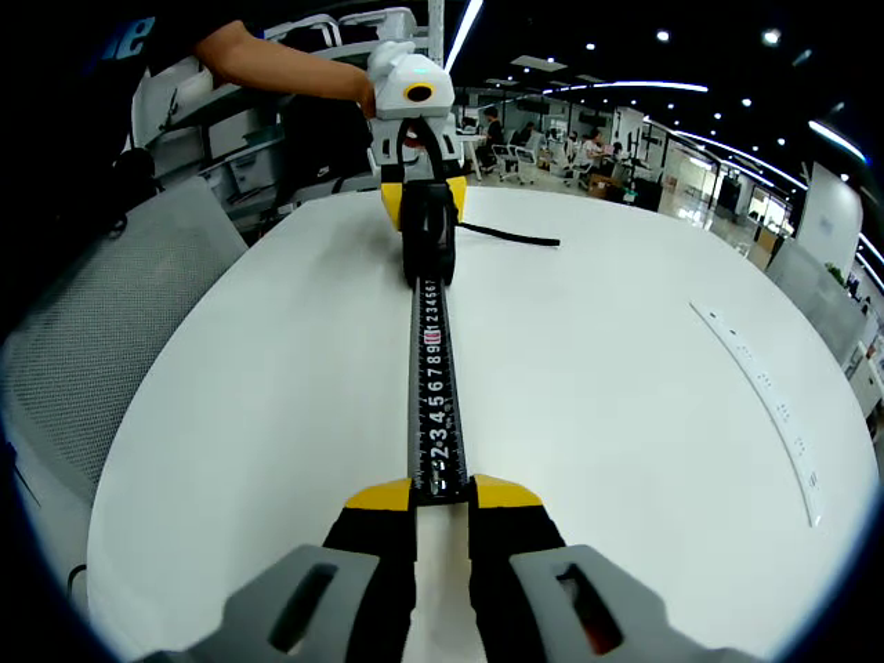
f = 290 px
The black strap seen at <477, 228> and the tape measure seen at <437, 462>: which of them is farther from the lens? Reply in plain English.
As for the black strap seen at <477, 228> and the tape measure seen at <437, 462>, the farther away is the black strap.
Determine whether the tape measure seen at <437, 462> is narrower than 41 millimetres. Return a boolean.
true
